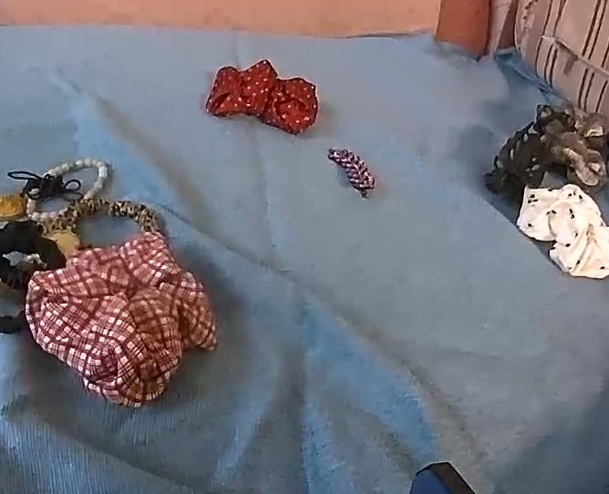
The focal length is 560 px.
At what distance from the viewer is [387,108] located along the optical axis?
1.751ft

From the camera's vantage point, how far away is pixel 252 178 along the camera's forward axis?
389 mm

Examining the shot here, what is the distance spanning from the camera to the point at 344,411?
243 mm

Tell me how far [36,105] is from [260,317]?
0.293m

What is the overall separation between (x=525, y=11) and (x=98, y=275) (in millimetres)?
742

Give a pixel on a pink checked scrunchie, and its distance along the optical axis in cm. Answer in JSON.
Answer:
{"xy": [121, 318], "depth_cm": 20.7}

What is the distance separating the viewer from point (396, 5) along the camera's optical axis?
2.396ft

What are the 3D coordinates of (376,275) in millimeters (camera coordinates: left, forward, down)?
(-43, 331, 16)

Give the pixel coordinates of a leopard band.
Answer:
(121,213)

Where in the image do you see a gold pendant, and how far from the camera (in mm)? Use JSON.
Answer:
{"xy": [5, 206], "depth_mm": 309}

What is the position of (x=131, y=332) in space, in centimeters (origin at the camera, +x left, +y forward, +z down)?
(6.5, 20.3, 3.2)

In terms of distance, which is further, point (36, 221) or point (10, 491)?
point (36, 221)

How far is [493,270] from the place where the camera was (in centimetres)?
35.6

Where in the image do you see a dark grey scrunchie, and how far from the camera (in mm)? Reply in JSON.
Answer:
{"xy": [550, 149], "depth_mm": 473}

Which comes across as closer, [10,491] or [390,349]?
[10,491]

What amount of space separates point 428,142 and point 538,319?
0.701 feet

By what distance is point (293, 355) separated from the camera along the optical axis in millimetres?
263

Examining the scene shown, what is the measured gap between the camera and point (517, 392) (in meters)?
0.276

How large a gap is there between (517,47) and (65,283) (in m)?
0.761

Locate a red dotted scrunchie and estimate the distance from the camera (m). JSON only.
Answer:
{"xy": [263, 97], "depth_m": 0.438}

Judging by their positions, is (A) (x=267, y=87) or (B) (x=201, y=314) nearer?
(B) (x=201, y=314)

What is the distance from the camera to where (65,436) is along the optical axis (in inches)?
7.28

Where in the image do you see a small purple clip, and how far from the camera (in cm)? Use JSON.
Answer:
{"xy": [351, 169], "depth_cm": 41.1}
